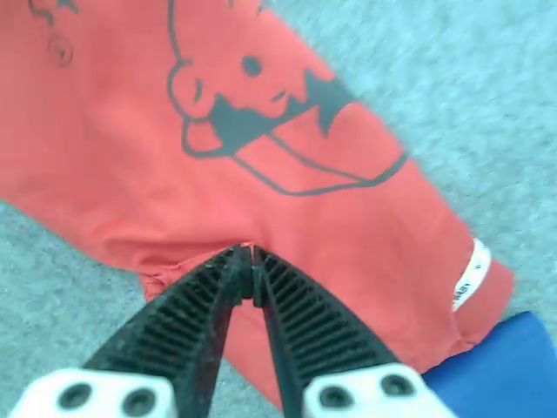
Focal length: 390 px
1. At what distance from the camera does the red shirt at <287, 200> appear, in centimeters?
~20.1 cm
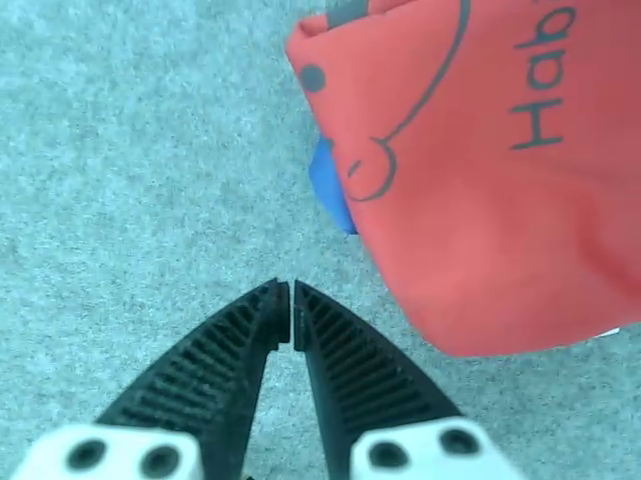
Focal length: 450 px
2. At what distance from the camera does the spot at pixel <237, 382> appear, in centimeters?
~9.3 cm
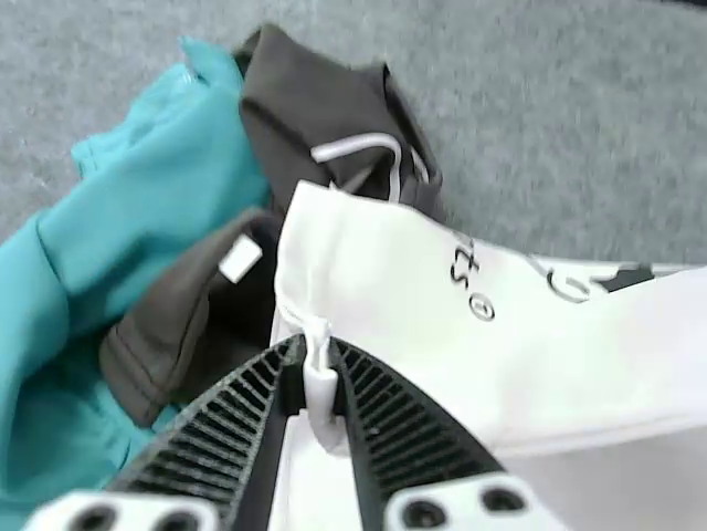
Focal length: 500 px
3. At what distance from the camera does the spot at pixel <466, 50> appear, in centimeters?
~29.0 cm
